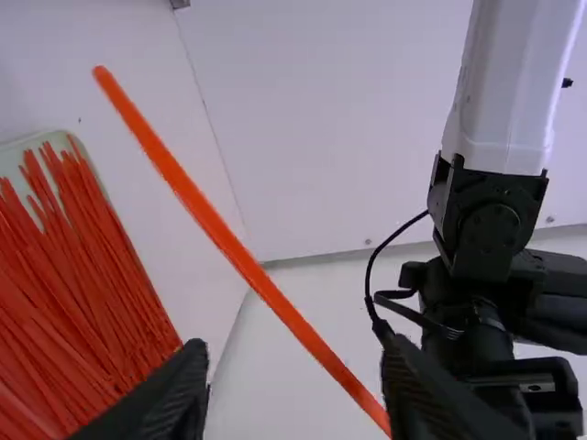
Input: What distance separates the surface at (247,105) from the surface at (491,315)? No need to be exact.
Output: Best guess: 66cm.
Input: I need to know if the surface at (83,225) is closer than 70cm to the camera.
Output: Yes.
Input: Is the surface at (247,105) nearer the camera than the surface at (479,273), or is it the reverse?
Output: the surface at (479,273)
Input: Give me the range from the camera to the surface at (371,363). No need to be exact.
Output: I'd estimate 66cm.
